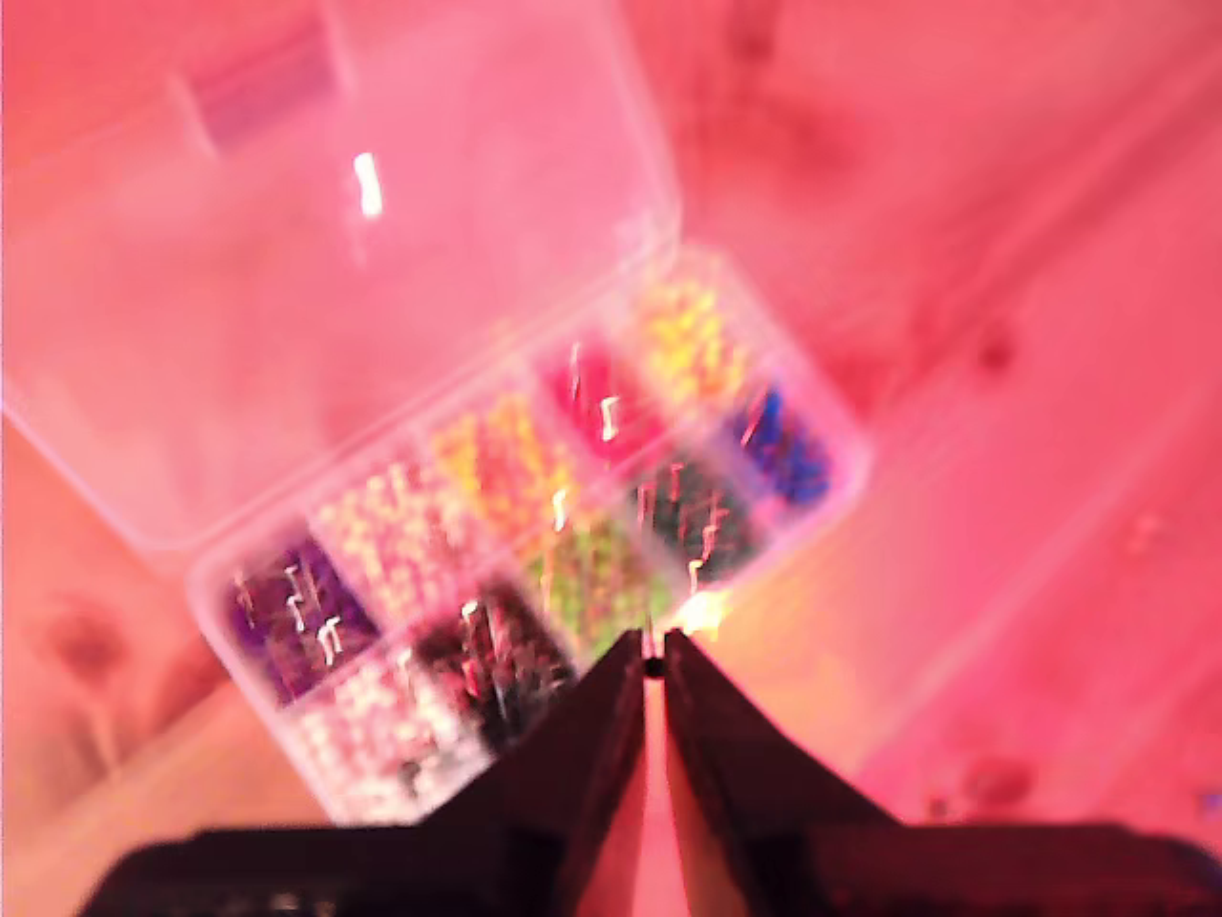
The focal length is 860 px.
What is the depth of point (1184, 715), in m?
0.203
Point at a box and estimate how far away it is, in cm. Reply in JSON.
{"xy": [379, 348], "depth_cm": 19.8}
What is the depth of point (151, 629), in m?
0.175
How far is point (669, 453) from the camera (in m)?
0.189
